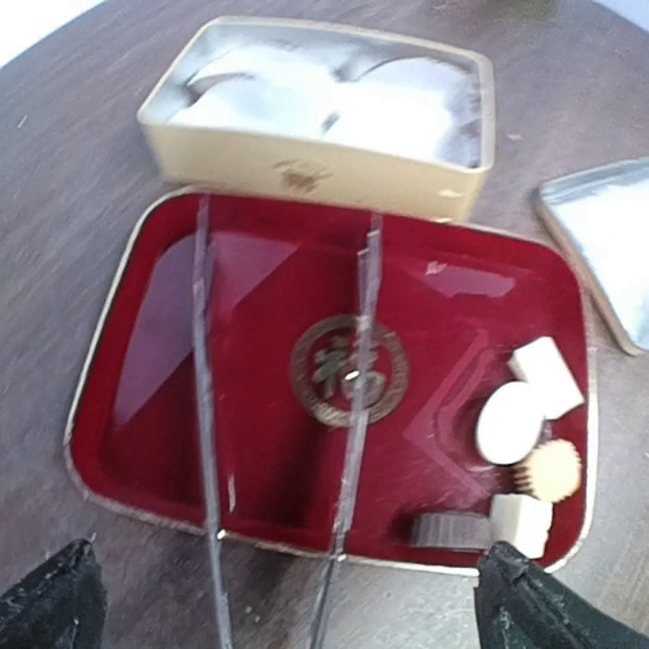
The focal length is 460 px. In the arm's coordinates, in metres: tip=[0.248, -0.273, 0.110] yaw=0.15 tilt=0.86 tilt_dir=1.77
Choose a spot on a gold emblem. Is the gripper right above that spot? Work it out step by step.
Gold emblem: at (322, 368)
Spot straight below the gripper: (301, 557)
Error right in the picture ~ 0.010 m
Error up in the picture ~ 0.084 m
Picture right, in the arm's axes = (cos(yaw), sin(yaw)) = (cos(0.15), sin(0.15)) = (0.989, 0.149)
Picture up, in the arm's axes = (-sin(yaw), cos(yaw)) = (-0.149, 0.989)
Move = error right * picture right + error up * picture up = 0.010 * (0.989, 0.149) + 0.084 * (-0.149, 0.989) = (-0.003, 0.085) m
Goal = tip + move = (0.248, -0.273) + (-0.003, 0.085) = (0.245, -0.188) m
Length of the move = sqrt((-0.003)**2 + 0.085**2) = 0.085 m
Lined up (within 0.02 m)? 0.085 >= 0.02, so no
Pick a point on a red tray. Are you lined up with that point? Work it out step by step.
Red tray: at (469, 294)
Spot straight below the gripper: (301, 557)
Error right in the picture ~ 0.090 m
Error up in the picture ~ 0.124 m
Picture right, in the arm's axes = (cos(yaw), sin(yaw)) = (cos(0.15), sin(0.15)) = (0.989, 0.149)
Picture up, in the arm's axes = (-sin(yaw), cos(yaw)) = (-0.149, 0.989)
Move = error right * picture right + error up * picture up = 0.090 * (0.989, 0.149) + 0.124 * (-0.149, 0.989) = (0.071, 0.136) m
Goal = tip + move = (0.248, -0.273) + (0.071, 0.136) = (0.319, -0.137) m
Length of the move = sqrt(0.071**2 + 0.136**2) = 0.153 m
Lined up (within 0.02 m)? 0.153 >= 0.02, so no
